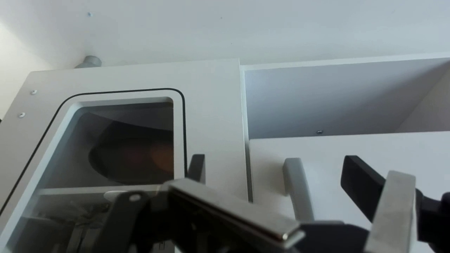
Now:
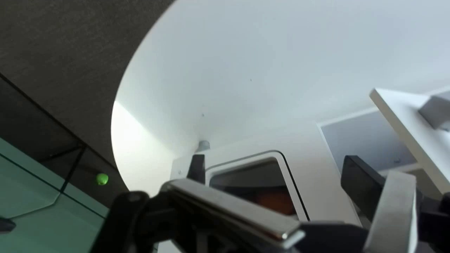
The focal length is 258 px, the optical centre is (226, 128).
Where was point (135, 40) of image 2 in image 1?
out of view
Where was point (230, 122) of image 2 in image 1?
[131, 38]
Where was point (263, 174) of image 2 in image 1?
[156, 118]
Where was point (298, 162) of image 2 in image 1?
[200, 111]
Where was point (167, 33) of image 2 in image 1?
out of view
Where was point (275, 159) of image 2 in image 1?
[171, 100]
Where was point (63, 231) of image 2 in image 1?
out of view
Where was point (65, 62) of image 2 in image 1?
out of view
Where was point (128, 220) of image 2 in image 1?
on the gripper
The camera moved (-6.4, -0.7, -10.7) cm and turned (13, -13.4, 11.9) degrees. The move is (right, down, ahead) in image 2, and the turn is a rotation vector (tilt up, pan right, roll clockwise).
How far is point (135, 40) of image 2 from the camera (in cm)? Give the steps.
Same point in image 1: out of view, so can't triangulate
Estimated depth: about 119.9 cm
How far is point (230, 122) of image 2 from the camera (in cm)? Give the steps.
Same point in image 1: (131, 38)
Lens distortion: small
Without the rotation = (131, 38) rotated by (-13, 13.4, -11.9) degrees = (189, 116)
Shift in x = 189 - 230 = -41 px
Pixels from centre = 189 - 226 = -37 px
Depth = (focal length * move right - pixels from centre * move ahead) / shift = (258 * (-6.4) - (-37) * (-10.7)) / (-41) = (-1651.2 - 395.9) / (-41) = -2047.1 / (-41) = 49.9 cm
